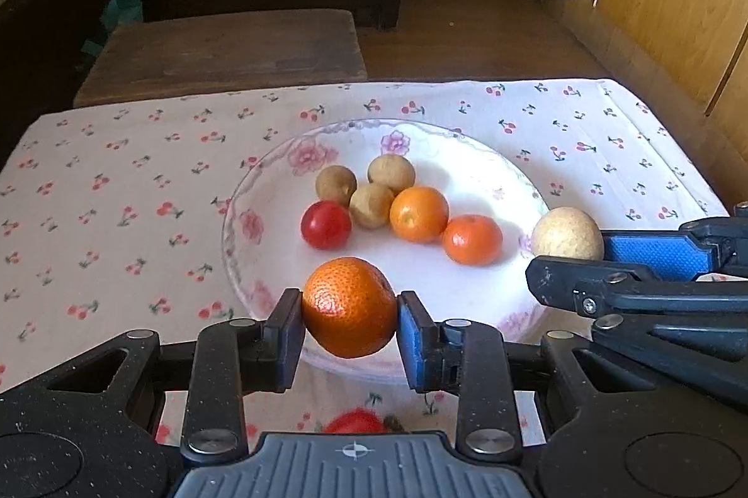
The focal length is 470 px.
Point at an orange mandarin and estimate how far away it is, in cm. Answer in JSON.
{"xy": [351, 308], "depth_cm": 13.7}
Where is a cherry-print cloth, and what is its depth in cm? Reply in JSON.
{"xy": [103, 209], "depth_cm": 29.0}
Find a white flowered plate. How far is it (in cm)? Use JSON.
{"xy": [481, 157], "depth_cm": 30.0}
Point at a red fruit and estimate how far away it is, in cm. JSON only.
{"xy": [353, 422], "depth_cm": 18.2}
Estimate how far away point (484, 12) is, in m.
1.097
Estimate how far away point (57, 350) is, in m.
0.212
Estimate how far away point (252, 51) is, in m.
0.435
